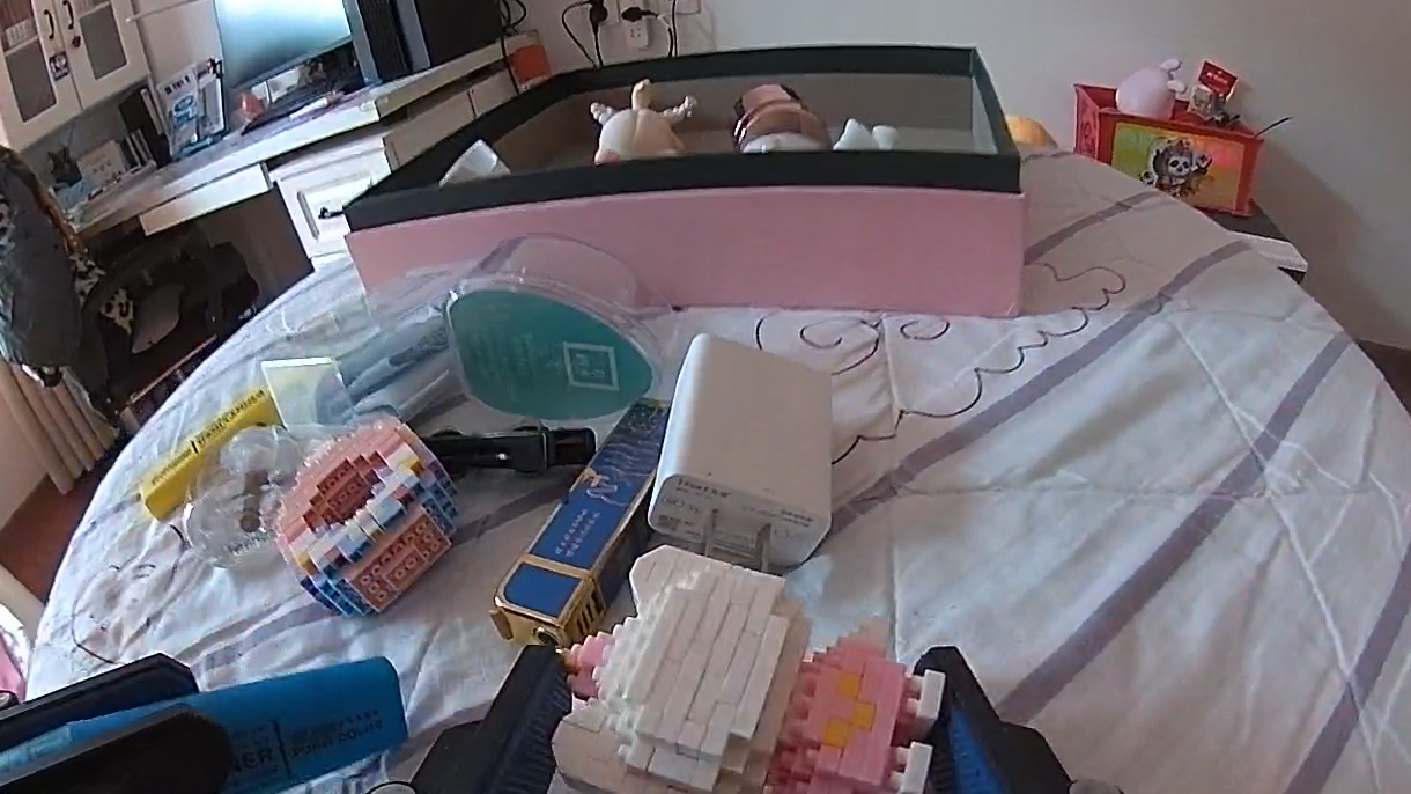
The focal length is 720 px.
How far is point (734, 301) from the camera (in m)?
0.258
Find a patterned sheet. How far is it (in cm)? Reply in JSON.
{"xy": [1176, 519], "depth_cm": 15.5}
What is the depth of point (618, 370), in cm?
20.3
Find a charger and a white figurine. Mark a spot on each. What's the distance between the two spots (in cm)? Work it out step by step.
Charger: at (746, 461), depth ≈ 15.9 cm
White figurine: at (636, 132), depth ≈ 34.0 cm
Difference across the image ≈ 18.7 cm
Depth difference = 34.0 - 15.9 = 18.1 cm
Straight-line distance = sqrt(difference across the image^2 + depth difference^2) = sqrt(18.7^2 + 18.1^2) = 26.0 cm
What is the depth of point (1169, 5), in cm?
92.6
